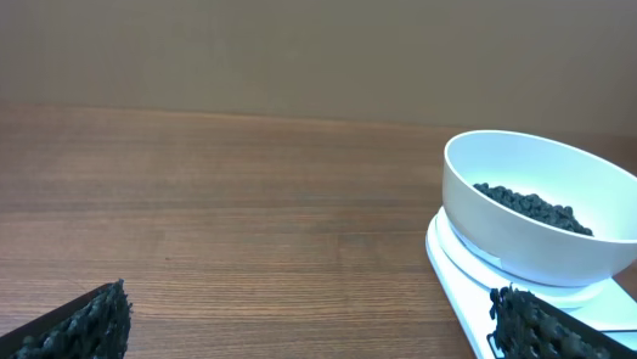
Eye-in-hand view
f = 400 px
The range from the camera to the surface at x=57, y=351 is 7 centimeters.
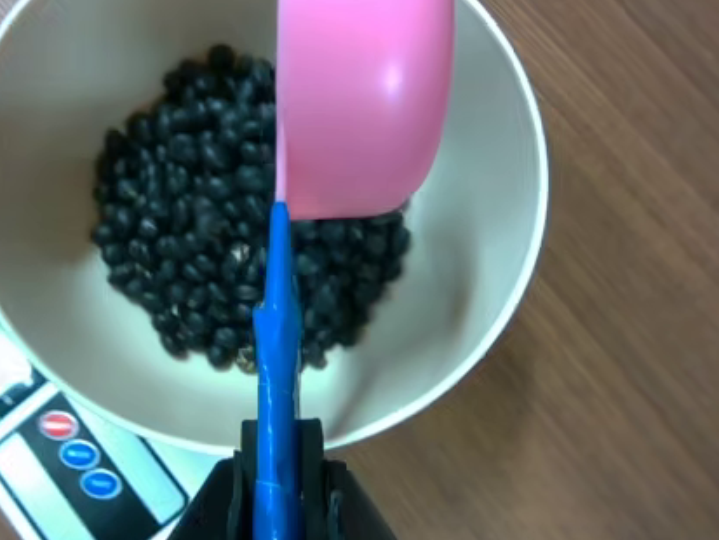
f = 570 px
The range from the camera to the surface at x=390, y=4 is 11 centimeters.
